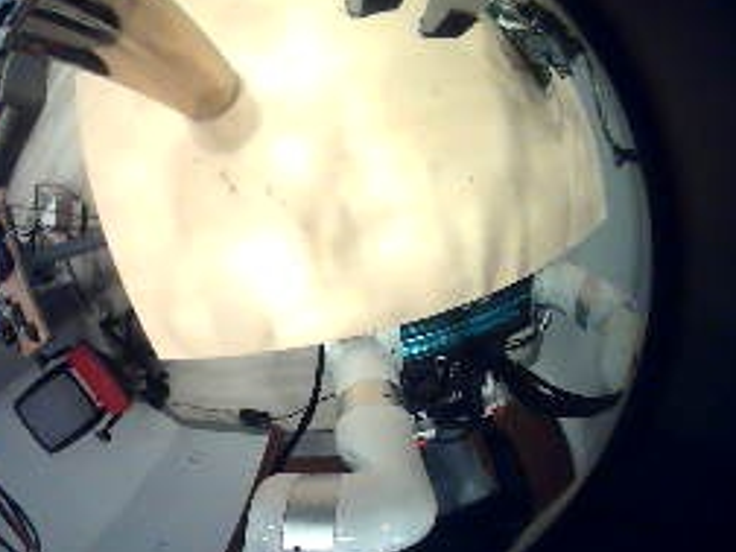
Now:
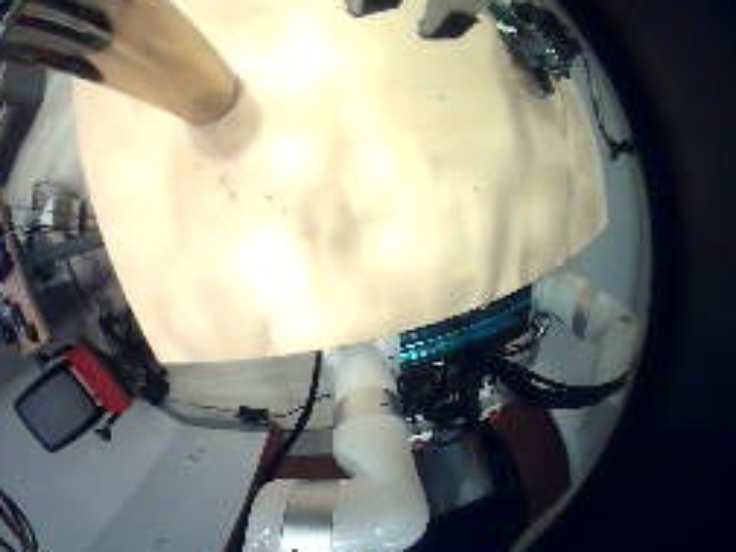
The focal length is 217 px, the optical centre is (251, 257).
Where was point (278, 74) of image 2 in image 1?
[277, 73]
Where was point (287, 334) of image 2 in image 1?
[288, 330]
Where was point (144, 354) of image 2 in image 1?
[145, 357]
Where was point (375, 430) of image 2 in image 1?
[378, 422]
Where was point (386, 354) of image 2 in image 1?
[388, 347]
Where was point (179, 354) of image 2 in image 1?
[179, 351]
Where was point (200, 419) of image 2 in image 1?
[200, 422]
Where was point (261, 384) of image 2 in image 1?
[262, 386]
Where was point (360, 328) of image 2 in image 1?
[361, 321]
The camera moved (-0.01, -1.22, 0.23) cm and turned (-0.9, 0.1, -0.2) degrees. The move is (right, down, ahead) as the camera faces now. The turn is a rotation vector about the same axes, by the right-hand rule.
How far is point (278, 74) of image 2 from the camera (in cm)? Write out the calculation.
Match in image 1: (277, 73)
Lens distortion: too large to triangulate
Estimated depth ≈ 24.6 cm
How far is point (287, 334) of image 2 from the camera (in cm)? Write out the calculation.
Match in image 1: (288, 330)
Lens distortion: small
With the camera's turn undone = (288, 330) rotated by (0.9, -0.1, 0.2) degrees = (287, 326)
Disparity in y = 326 - 334 = -8 px, too small to triangulate
Estimated depth ≈ 34.0 cm
